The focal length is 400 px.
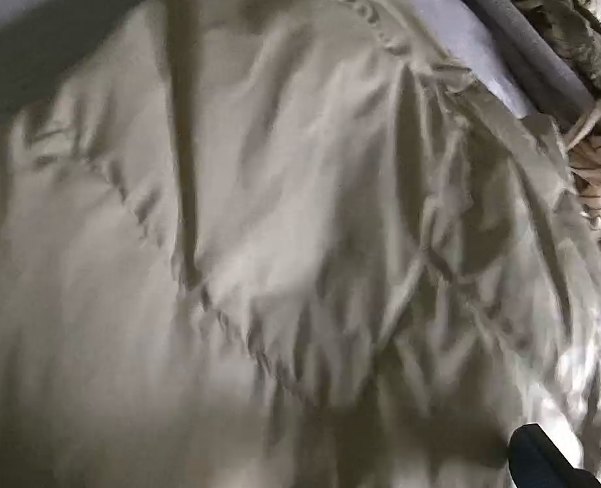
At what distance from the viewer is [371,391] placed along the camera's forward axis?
0.324ft

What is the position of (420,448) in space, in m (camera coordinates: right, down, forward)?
(0.031, 0.054, 0.093)

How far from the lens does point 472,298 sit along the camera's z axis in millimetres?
117

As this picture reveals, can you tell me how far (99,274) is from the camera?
2.85 inches

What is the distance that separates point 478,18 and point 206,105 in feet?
1.515

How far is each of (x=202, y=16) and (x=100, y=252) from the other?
67 millimetres

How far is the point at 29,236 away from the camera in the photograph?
2.64 inches

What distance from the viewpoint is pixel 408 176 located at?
0.397 ft

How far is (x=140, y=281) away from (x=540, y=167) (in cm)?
22.1

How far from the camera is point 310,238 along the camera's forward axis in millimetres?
102

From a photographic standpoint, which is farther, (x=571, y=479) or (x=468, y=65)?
(x=468, y=65)

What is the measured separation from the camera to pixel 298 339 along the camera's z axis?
94 millimetres

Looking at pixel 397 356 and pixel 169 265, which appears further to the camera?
pixel 397 356

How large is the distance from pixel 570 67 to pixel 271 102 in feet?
1.523

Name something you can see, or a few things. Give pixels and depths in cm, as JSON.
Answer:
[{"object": "brown garment", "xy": [583, 27], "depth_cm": 32.4}, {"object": "beige quilted puffer jacket", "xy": [270, 268], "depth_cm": 9.4}]

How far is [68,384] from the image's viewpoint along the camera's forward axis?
0.205 feet

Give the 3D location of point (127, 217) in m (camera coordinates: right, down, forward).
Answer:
(-0.036, -0.006, 0.078)

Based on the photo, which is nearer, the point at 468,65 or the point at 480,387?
the point at 480,387
